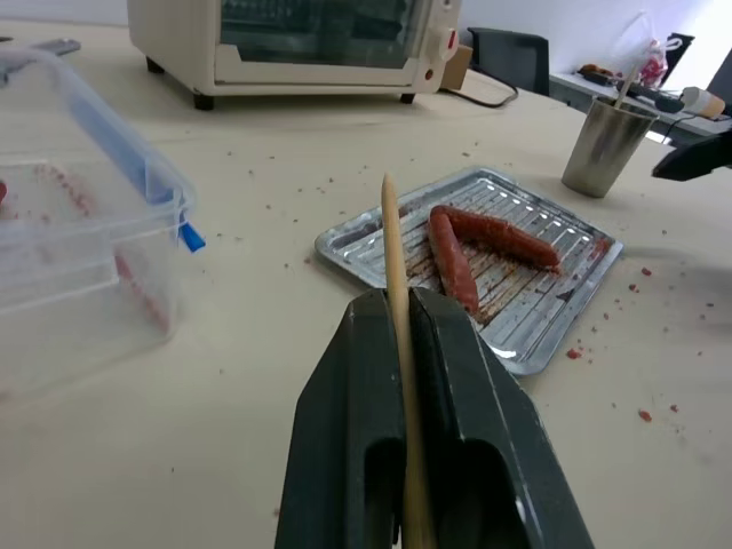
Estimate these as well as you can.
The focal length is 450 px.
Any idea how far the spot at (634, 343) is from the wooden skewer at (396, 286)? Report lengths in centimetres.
21.9
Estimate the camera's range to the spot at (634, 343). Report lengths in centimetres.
25.4
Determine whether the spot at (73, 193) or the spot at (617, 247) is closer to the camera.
spot at (73, 193)
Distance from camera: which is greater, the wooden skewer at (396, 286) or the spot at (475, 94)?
spot at (475, 94)
